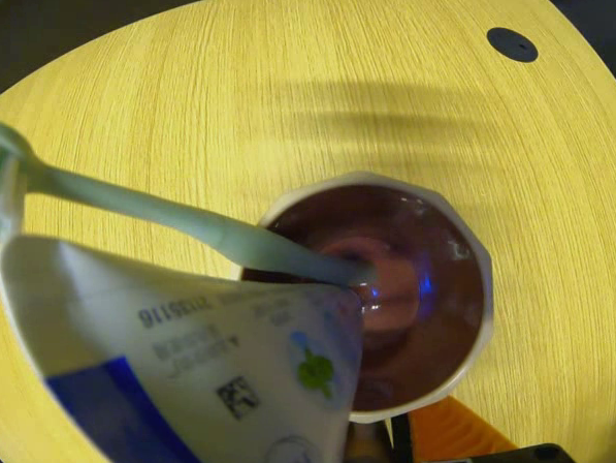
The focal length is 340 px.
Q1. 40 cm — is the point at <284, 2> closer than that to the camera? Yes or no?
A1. Yes

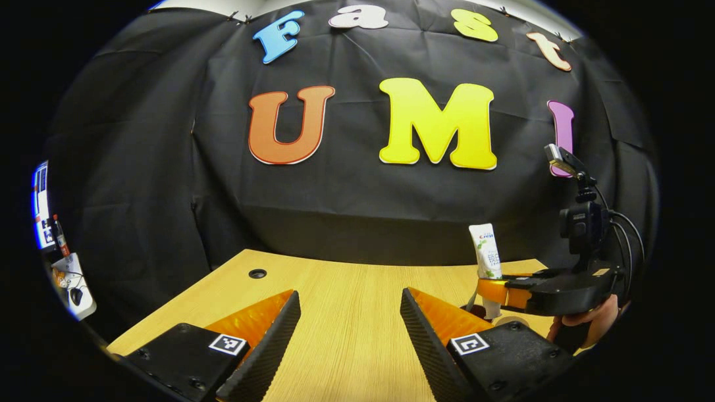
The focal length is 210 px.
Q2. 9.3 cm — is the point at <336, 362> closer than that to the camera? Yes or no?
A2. No

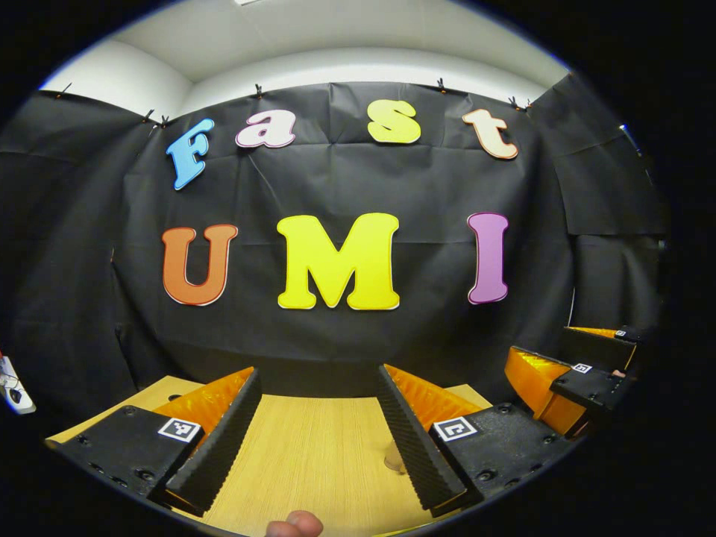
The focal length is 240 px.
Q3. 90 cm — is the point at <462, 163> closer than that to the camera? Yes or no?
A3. Yes

